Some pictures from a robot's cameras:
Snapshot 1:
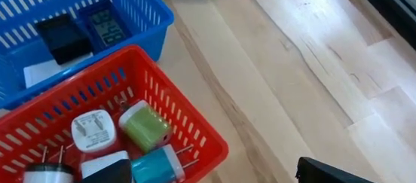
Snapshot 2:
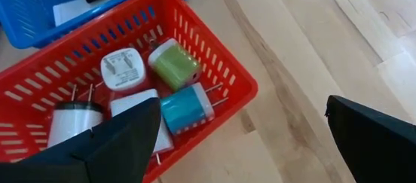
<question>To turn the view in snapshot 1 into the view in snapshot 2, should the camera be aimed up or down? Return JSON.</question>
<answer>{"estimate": "down"}</answer>
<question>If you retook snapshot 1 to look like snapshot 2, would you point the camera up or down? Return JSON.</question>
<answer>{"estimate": "down"}</answer>
